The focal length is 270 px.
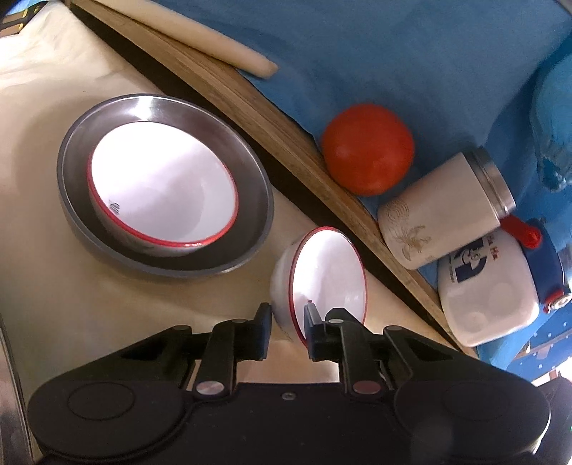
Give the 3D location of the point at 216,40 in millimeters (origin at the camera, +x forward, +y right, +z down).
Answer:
(159, -57, -162)

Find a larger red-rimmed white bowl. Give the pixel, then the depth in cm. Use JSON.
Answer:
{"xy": [161, 186], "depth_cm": 15.0}

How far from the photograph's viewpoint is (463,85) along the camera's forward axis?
14.1 centimetres

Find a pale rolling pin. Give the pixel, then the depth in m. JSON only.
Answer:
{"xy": [215, 47], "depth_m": 0.162}

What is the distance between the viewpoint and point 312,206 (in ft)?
0.729

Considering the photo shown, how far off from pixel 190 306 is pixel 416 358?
123 millimetres

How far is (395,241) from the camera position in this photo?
19.8 cm

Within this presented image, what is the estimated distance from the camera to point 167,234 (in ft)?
0.459

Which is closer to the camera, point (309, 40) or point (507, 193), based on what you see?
point (507, 193)

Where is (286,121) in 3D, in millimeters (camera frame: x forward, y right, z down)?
(194, -2, -97)

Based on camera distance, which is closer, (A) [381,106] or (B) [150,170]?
(B) [150,170]

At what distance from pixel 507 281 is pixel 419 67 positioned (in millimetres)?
191

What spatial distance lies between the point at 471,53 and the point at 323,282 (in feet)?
0.673

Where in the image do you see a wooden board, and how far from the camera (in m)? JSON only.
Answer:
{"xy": [272, 118], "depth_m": 0.184}

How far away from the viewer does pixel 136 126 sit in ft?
0.419

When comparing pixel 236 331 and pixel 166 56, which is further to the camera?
pixel 166 56

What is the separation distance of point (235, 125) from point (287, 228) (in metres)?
0.094

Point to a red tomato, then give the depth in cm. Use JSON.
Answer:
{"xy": [368, 147], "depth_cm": 16.9}

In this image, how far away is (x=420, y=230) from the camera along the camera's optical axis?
183mm

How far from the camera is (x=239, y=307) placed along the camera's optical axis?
0.549 ft

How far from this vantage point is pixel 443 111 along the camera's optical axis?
16.3cm
